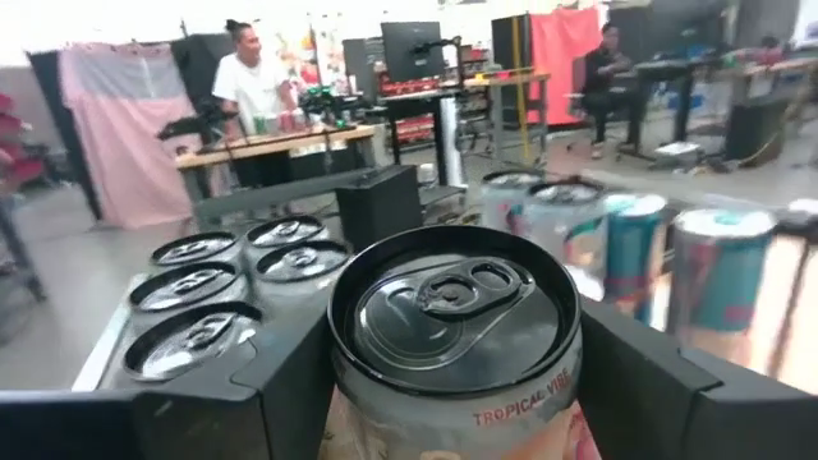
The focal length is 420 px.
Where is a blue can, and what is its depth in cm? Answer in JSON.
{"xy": [722, 238], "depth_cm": 25.3}
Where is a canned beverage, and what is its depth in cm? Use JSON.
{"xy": [634, 257], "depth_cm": 31.1}
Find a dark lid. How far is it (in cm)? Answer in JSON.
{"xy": [197, 247], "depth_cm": 27.1}
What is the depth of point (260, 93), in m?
2.77
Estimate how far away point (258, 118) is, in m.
2.74
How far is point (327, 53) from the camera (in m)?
4.00
